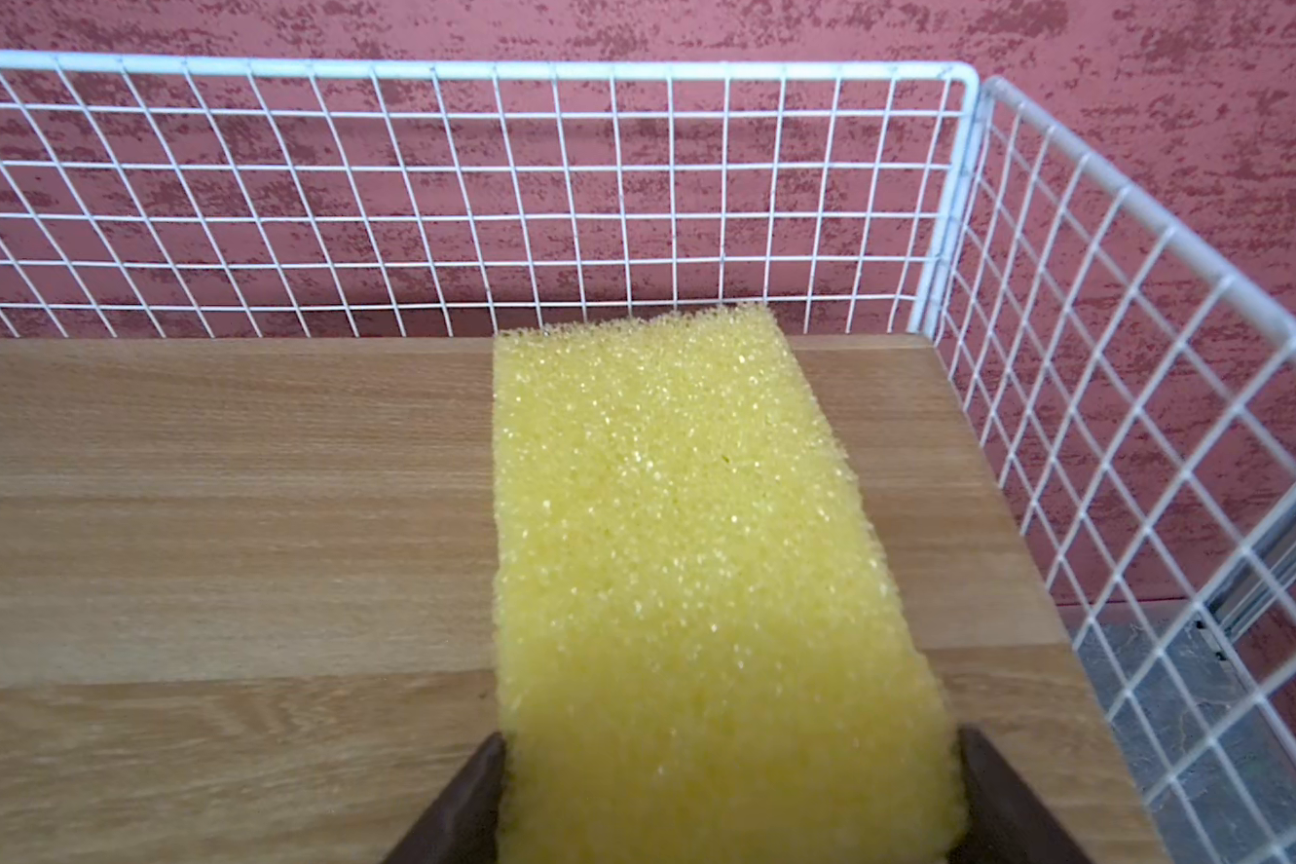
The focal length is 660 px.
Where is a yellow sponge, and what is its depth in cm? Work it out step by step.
Position in the image: (669, 540)
Endpoints: (496, 663), (905, 616)
Apparent size = sqrt((905 - 496)^2 + (663 - 616)^2) = 412 px
Physical size ≈ 6.0 cm
Distance from the camera = focal length * physical size / apparent size = 660 * 6.0 / 412 = 9.6 cm
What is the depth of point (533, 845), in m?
0.079
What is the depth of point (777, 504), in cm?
11.0
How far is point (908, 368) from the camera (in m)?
0.187
